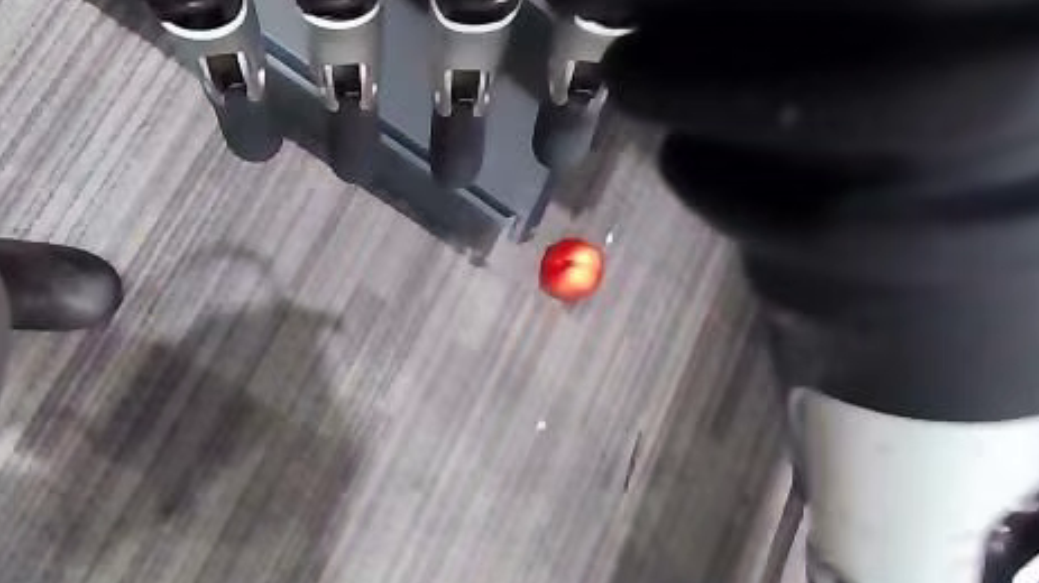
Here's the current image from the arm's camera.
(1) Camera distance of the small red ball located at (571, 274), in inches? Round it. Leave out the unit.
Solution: 26
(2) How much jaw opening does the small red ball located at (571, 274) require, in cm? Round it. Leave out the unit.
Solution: 6
